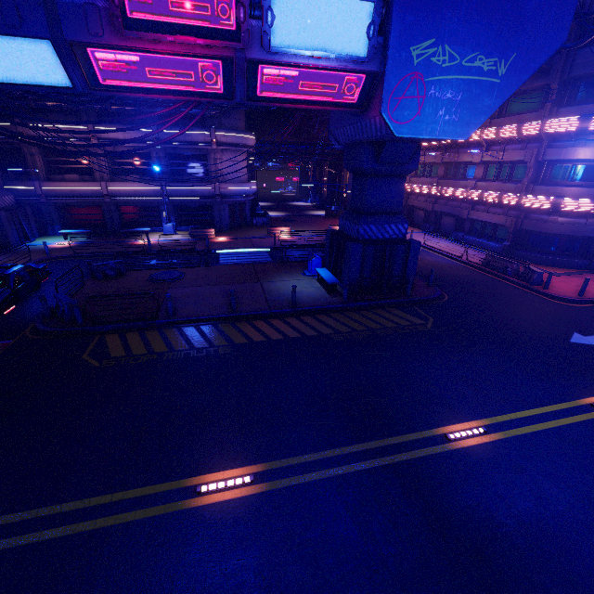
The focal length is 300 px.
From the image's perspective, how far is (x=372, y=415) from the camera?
8.43m

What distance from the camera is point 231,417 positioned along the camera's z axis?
8266 mm

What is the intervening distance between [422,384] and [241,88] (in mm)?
11741

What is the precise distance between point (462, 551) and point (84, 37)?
50.2ft

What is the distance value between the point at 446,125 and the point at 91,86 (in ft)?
41.2

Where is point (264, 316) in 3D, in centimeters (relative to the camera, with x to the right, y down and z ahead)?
(-154, 89, 1387)

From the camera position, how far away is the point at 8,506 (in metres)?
6.02

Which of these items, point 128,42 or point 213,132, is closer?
point 128,42

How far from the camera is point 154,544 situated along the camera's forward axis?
5.46 metres

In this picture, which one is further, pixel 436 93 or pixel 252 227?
pixel 252 227

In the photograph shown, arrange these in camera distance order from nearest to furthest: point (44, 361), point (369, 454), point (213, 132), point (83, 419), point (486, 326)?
1. point (369, 454)
2. point (83, 419)
3. point (44, 361)
4. point (486, 326)
5. point (213, 132)

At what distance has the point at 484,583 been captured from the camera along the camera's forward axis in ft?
16.5

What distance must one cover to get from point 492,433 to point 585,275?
19082mm

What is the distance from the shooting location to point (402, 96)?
10688 millimetres

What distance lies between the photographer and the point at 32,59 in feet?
28.5

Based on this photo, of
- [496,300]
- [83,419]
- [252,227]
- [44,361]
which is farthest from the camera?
[252,227]

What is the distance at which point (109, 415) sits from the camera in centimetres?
824

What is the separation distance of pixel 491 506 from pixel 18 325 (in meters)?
17.5

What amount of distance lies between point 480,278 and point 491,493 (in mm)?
15943

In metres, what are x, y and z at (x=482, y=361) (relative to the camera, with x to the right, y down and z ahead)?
(6.81, 2.37, 10.92)

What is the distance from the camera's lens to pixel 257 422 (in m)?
8.10

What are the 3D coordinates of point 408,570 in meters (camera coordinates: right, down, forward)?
(1.95, 4.77, 5.18)

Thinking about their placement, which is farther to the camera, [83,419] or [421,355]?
[421,355]
